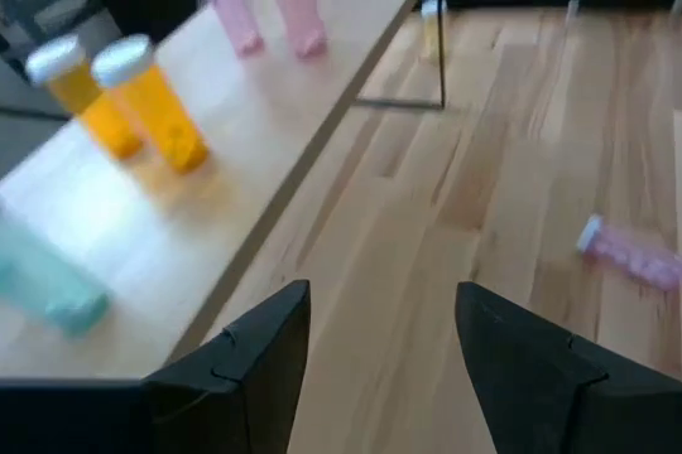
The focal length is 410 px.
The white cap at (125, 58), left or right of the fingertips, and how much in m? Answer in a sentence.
The lateral offset of the white cap at (125, 58) from the gripper fingertips is 0.109 metres to the left.
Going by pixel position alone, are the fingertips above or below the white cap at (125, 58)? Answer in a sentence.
The fingertips appear below the white cap at (125, 58) in the picture.
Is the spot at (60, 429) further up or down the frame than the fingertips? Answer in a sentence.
In the frame, the spot at (60, 429) appears further down.
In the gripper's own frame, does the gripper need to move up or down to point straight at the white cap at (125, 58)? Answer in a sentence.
To aim directly at the white cap at (125, 58), the end effector must shift, in its own frame, up.
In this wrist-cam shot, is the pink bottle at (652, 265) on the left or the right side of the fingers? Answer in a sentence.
Measured against the claw, the pink bottle at (652, 265) lies right.
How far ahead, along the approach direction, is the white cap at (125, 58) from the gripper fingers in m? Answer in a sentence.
Depth-wise, along the approach, the white cap at (125, 58) lies in front of the fingers by 0.093 metres.
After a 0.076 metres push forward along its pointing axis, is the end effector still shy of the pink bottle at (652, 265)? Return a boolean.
True
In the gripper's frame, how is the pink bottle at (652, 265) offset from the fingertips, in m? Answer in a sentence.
Measured from the fingertips in the gripper frame, the pink bottle at (652, 265) lies 0.189 metres to the right, 0.059 metres down and 0.151 metres forward.
